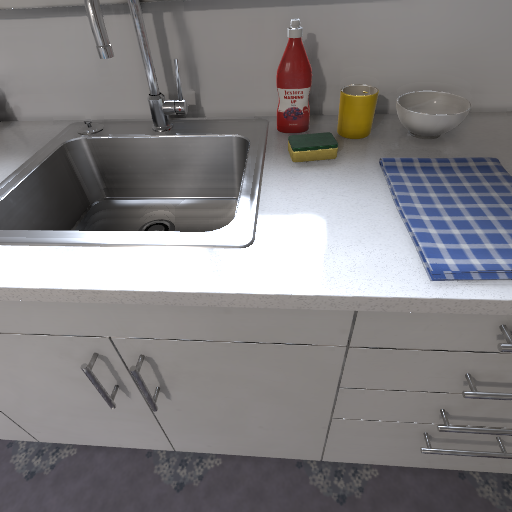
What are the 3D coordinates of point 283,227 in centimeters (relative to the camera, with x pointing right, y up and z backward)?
(4.5, 4.6, -56.2)

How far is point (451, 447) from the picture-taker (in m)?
0.85

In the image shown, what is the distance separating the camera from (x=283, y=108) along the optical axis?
0.79 meters

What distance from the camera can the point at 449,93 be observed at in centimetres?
78.2

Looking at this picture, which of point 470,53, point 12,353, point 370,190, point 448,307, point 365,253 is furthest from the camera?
point 470,53

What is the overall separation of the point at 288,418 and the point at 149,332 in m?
0.41

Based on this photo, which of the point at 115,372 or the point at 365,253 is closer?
the point at 365,253

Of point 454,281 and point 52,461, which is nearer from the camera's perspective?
point 454,281

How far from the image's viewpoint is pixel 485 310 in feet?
1.47

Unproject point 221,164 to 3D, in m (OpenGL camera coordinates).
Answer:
(-0.088, 0.233, -0.882)

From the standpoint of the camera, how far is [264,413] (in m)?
0.80

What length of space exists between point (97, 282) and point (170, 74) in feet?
2.03

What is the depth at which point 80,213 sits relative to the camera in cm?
90.6

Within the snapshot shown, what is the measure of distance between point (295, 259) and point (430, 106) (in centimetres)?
58.5

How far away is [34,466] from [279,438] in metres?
0.87

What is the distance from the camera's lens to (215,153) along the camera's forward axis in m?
0.86

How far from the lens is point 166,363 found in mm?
680

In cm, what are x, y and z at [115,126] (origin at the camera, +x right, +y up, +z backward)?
(-36.8, 33.9, -90.7)

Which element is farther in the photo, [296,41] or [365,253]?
[296,41]

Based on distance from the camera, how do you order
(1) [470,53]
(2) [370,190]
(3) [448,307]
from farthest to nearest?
(1) [470,53]
(2) [370,190]
(3) [448,307]

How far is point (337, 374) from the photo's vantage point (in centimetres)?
65.9

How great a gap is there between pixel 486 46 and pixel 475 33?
0.04m

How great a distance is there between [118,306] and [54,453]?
0.97 metres
